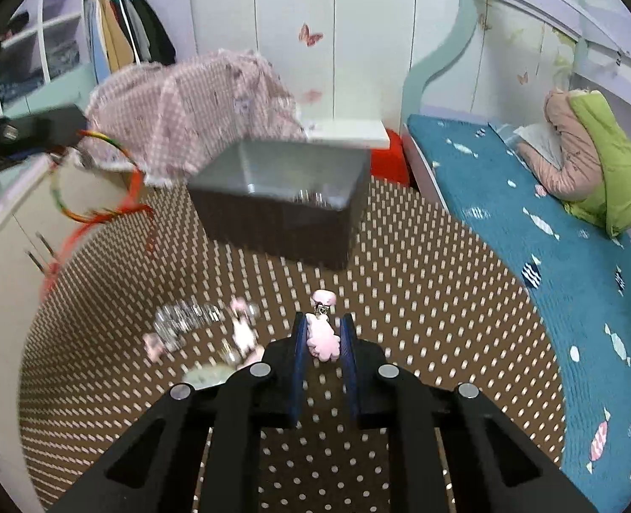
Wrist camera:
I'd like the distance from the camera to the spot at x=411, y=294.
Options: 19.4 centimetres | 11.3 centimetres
19.4 centimetres
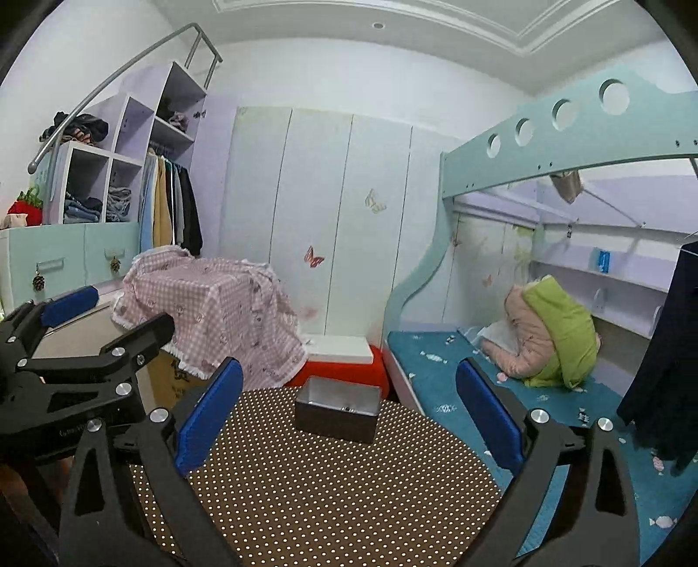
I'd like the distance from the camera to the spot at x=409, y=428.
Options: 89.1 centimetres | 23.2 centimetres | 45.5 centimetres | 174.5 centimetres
45.5 centimetres
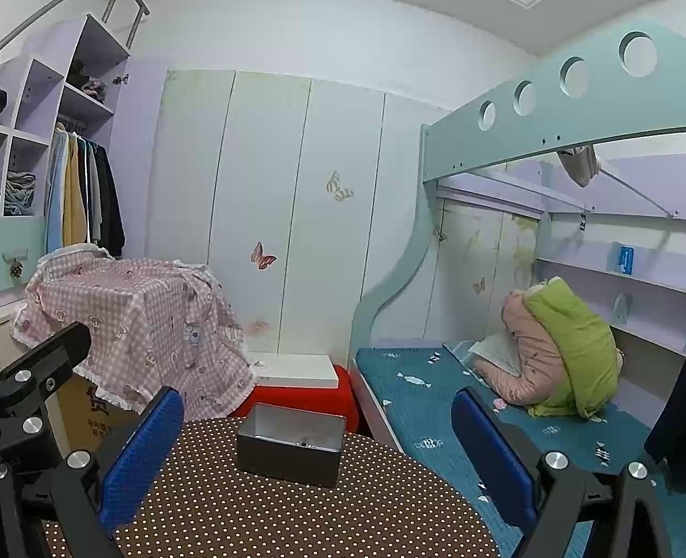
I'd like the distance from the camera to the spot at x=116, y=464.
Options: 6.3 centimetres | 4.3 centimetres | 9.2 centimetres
6.3 centimetres
